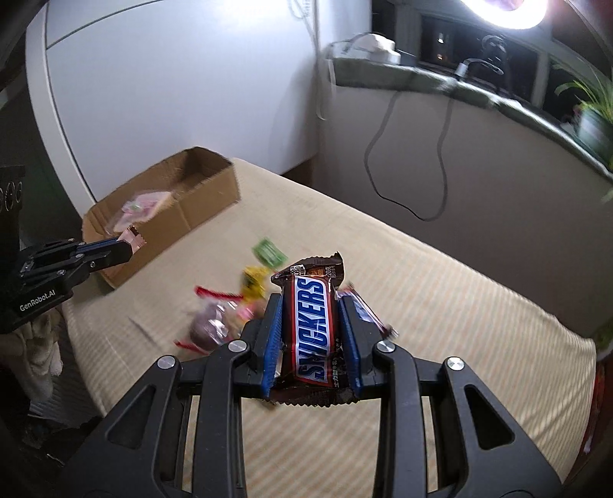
Tell me: the box @ <199, 199> or the point at <427, 107>, which is nearer the camera?
Answer:
The box @ <199, 199>
I want the one farther from the camera, the point at <310, 364> or the point at <467, 264>.
Answer:
The point at <467, 264>
Would you say the point at <218, 235> lies more than 6.5 inches from where the camera is? Reply YES or NO.
Answer:
YES
